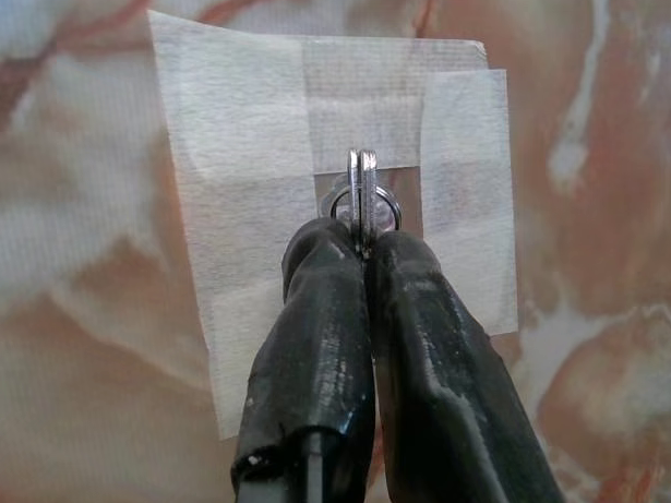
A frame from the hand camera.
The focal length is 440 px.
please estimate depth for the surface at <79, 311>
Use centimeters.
about 10.2 cm
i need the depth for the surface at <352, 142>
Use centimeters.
about 11.7 cm
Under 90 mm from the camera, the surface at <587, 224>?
no
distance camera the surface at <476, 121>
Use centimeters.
about 13.1 cm
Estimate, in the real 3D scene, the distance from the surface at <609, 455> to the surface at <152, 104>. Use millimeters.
about 218 mm
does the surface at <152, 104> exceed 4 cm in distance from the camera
yes
